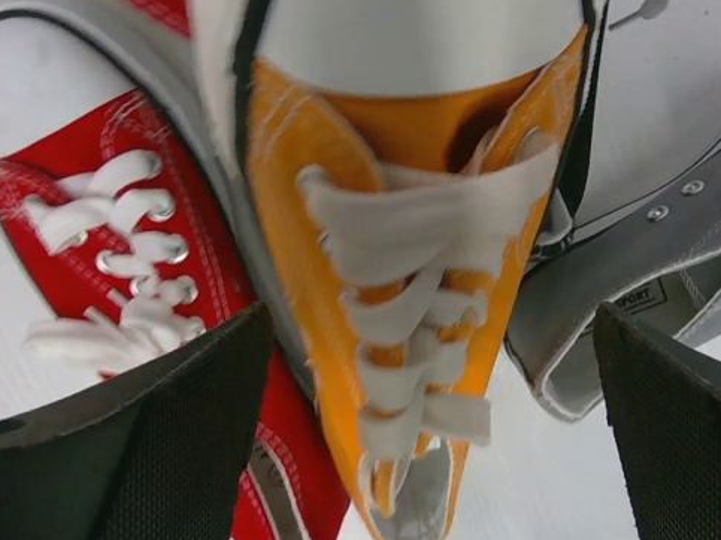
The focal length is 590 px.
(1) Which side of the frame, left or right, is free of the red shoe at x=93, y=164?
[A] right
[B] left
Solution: [A]
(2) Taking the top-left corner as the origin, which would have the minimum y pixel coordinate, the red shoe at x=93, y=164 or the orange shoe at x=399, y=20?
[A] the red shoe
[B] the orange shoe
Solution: [B]
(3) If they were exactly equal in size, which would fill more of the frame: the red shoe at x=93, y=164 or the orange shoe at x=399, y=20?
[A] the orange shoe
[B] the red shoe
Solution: [A]
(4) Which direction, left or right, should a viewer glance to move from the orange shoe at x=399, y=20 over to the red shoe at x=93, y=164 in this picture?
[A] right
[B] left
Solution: [B]
